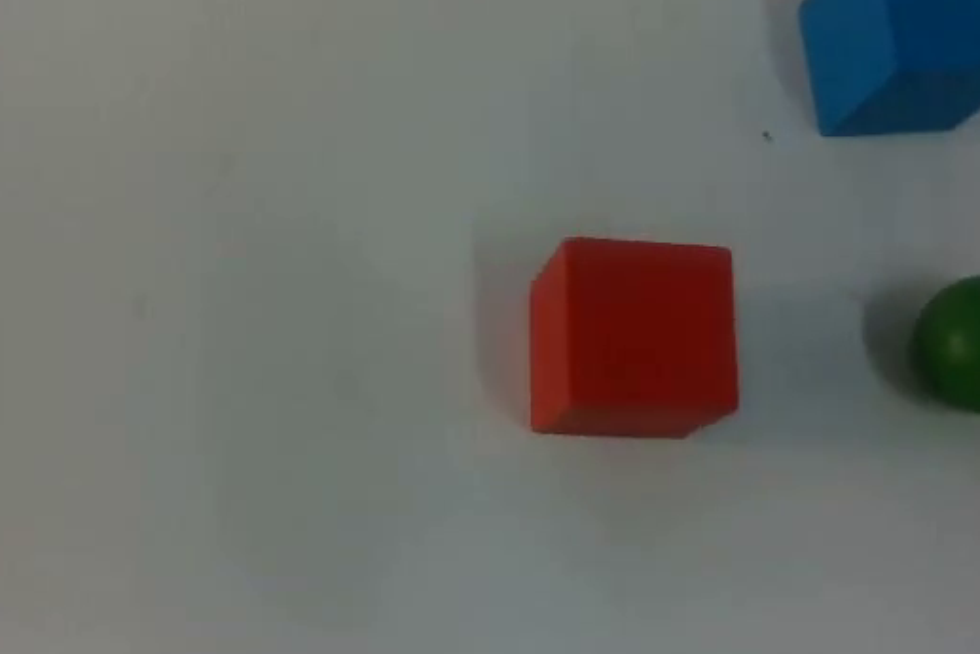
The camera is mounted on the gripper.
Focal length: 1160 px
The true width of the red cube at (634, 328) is 61 millimeters.
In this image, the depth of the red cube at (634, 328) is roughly 326 millimeters.
